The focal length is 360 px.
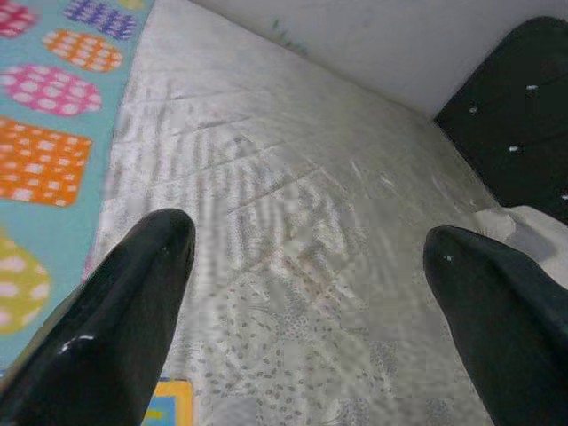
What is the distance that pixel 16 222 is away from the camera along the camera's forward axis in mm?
379

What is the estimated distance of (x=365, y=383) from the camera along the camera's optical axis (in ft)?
1.529

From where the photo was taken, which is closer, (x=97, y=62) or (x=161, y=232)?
(x=161, y=232)

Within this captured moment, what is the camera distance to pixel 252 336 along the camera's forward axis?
17.02 inches

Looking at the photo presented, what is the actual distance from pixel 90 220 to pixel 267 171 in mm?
336

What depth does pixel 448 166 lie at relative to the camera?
50.67 inches

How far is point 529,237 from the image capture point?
2.880ft

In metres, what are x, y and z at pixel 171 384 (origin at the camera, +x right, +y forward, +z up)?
(-0.112, 0.347, -0.164)

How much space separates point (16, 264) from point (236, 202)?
0.300m

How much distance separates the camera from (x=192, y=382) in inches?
14.29

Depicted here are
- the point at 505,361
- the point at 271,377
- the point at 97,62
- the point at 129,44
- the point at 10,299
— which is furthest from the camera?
the point at 129,44

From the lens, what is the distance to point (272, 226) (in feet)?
1.925

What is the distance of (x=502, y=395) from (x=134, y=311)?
0.236 feet

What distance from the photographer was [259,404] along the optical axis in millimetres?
382

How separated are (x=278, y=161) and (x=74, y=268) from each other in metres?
0.441

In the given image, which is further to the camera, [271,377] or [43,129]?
[43,129]

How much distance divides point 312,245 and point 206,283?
0.699 feet

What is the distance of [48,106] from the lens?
1.678 feet

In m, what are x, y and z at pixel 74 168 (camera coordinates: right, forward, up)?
(-0.274, 0.462, 0.059)

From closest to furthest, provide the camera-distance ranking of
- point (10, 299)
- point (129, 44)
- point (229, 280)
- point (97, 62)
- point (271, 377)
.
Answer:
point (10, 299)
point (271, 377)
point (229, 280)
point (97, 62)
point (129, 44)

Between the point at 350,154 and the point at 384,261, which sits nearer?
the point at 384,261

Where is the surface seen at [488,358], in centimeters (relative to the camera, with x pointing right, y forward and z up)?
(4.1, 7.5, -3.0)

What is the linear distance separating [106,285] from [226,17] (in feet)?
4.267
